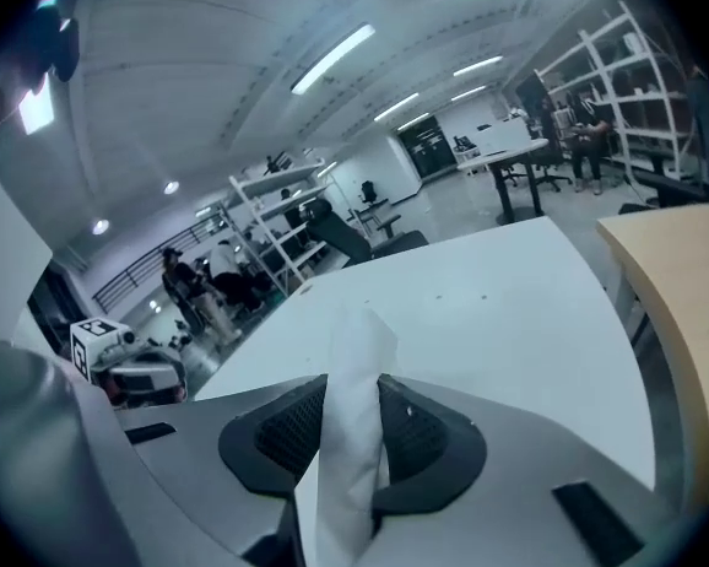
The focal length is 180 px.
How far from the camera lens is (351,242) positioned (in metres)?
1.410

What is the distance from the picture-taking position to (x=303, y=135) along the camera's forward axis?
10.958ft

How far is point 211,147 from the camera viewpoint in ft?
6.739

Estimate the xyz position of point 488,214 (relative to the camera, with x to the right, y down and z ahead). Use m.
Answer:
(1.764, -0.922, 2.066)

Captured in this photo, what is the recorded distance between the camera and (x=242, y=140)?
2.424 meters

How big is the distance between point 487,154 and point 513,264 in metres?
1.979

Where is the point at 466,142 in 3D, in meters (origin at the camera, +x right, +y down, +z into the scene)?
(3.013, -3.802, 3.879)

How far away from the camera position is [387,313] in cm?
30.9

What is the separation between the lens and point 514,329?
0.158 meters

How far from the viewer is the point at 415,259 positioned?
41.7cm

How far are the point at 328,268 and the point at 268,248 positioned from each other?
3.577 ft

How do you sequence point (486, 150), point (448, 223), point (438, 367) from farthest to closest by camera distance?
point (448, 223)
point (486, 150)
point (438, 367)

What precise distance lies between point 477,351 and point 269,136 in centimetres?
427.8

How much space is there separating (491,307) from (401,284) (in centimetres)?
18.3

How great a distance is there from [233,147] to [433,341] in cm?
394.7

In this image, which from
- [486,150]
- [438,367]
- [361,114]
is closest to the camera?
[438,367]

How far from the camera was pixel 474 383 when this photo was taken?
143 millimetres

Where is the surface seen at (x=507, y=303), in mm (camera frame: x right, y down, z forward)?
(186, 24, 188)

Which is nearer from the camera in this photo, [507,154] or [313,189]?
[507,154]

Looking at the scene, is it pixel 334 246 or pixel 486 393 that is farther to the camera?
pixel 334 246

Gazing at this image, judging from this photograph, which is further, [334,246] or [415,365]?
[334,246]

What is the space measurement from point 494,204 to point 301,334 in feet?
9.939

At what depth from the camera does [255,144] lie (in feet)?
9.132
